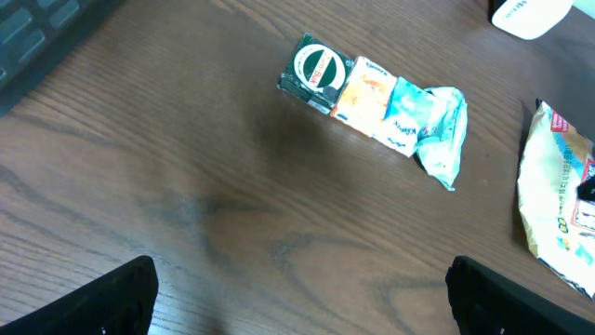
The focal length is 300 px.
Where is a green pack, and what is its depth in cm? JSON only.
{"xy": [312, 79], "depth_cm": 30.4}
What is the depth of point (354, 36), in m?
0.364
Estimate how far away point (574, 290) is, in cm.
36.0
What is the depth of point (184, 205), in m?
0.263
